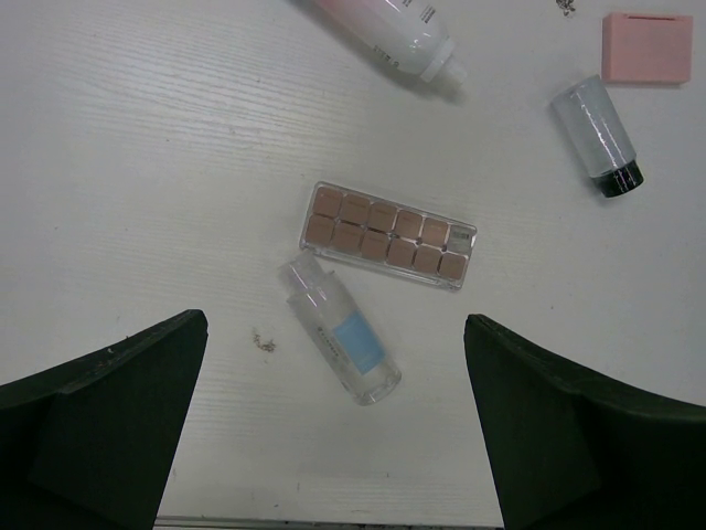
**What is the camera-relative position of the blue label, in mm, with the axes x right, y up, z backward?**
4, -42, -292

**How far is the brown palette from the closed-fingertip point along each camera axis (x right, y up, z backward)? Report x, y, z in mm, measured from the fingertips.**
24, 46, -167

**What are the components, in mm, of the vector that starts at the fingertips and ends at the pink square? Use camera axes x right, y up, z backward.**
247, 199, -197

